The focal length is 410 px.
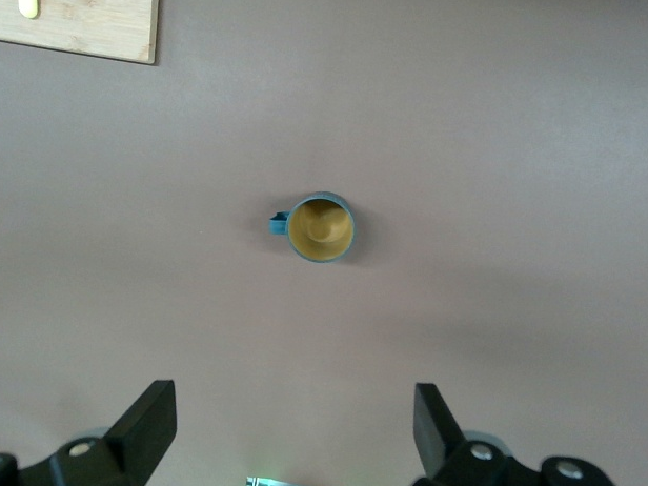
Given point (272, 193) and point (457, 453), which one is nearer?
point (457, 453)

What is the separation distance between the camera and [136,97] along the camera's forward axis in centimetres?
56.4

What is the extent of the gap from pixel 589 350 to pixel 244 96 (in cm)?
62.5

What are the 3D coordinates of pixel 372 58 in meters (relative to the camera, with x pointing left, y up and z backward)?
(-0.064, 0.243, -0.534)

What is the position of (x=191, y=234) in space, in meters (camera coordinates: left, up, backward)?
(0.195, 0.013, -0.603)

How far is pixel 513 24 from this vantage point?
0.515 meters

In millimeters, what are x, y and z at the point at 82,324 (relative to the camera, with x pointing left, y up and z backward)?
(386, -130, -646)

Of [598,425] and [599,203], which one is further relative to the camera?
[598,425]

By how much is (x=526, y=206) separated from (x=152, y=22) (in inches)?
22.22

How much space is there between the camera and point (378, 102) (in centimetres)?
54.6

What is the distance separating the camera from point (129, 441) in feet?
0.378

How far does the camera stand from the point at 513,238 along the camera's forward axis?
574 millimetres

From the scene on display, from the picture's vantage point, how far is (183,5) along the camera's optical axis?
21.06 inches

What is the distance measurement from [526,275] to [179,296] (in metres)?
0.518

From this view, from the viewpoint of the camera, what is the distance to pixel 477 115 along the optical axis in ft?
1.776

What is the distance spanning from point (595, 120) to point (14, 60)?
0.798 metres

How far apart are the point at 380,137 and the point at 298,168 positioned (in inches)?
4.76

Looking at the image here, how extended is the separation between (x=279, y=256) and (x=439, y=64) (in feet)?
1.119

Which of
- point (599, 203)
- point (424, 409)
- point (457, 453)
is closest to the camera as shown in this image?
point (457, 453)

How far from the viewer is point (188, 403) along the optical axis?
66.6 centimetres

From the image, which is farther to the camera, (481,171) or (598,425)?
(598,425)

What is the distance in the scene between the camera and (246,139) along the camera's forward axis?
0.567 metres

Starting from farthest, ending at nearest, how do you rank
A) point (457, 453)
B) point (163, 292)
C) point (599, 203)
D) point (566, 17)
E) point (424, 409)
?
point (163, 292)
point (599, 203)
point (566, 17)
point (424, 409)
point (457, 453)
